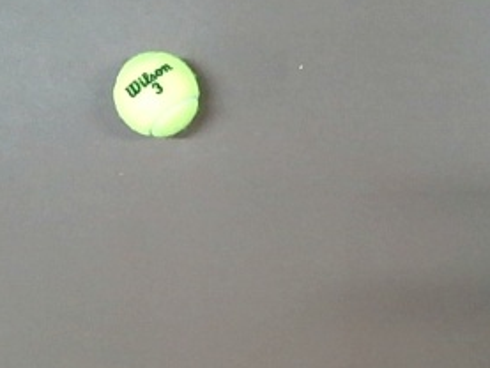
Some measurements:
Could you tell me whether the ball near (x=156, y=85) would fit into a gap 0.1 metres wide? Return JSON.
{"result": true}

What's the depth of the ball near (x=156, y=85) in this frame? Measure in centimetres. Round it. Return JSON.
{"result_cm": 54}

